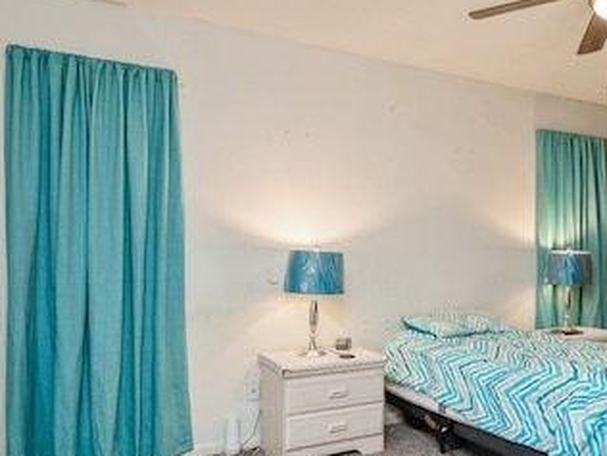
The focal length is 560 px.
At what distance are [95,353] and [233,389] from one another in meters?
0.81

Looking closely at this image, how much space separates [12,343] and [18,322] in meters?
0.11

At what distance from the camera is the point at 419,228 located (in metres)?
4.07

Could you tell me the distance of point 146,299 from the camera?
3.30 metres

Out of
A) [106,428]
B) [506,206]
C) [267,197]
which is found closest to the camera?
[106,428]

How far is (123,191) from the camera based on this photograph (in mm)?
3296

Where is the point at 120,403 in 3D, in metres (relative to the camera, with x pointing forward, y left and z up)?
(3.22, 0.96, -0.96)

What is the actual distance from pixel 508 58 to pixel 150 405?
10.5ft

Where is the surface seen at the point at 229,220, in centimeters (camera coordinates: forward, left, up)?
(359, 42, 4)

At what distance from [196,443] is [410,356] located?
138 centimetres

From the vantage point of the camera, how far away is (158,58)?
138 inches

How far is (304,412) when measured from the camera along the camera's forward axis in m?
3.11

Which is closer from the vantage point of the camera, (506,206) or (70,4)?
(70,4)

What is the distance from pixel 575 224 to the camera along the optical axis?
179 inches

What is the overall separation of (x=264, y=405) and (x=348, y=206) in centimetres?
141

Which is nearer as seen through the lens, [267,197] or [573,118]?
[267,197]

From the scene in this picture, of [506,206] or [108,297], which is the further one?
[506,206]

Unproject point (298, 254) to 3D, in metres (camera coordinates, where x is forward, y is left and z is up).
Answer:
(3.36, 0.01, -0.16)

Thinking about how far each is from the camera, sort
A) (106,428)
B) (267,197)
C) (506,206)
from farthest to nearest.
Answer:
1. (506,206)
2. (267,197)
3. (106,428)

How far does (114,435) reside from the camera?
3.17m

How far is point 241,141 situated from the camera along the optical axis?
143 inches

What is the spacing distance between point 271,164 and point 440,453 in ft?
6.85

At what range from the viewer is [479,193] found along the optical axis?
169 inches
